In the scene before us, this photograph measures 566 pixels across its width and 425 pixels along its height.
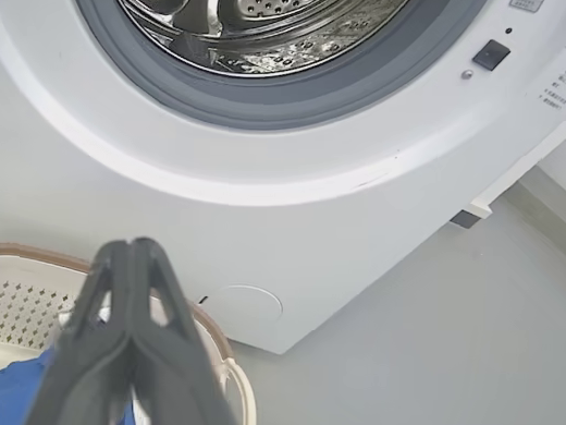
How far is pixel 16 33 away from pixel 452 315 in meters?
0.996

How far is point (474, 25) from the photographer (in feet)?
1.605

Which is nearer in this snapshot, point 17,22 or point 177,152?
point 17,22

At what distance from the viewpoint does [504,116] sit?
0.528 metres

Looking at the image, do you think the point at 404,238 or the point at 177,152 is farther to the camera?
the point at 404,238

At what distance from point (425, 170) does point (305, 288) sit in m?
0.204

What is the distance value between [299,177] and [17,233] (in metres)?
0.316

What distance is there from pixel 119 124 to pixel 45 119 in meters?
0.071

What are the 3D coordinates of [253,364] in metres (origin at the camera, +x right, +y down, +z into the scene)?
(-0.044, 0.218, 0.774)

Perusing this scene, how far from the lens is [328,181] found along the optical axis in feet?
1.883

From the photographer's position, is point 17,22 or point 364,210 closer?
point 17,22

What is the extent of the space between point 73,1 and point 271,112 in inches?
8.05

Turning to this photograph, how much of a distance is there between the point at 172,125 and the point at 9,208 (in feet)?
0.666

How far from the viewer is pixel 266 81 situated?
52.4 centimetres

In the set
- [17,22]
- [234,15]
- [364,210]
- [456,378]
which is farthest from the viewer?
[456,378]

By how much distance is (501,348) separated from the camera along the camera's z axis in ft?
3.881

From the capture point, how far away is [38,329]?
54.2 cm

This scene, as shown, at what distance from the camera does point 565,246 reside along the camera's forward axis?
5.945 feet

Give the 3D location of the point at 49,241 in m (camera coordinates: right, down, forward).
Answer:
(-0.263, 0.033, 0.568)

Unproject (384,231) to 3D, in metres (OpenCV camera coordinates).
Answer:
(0.105, 0.021, 0.615)

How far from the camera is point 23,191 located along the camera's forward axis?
1.694 feet

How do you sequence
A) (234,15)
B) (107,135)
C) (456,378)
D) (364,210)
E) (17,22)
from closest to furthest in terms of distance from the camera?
(17,22) → (107,135) → (364,210) → (234,15) → (456,378)

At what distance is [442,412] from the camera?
94.5 cm
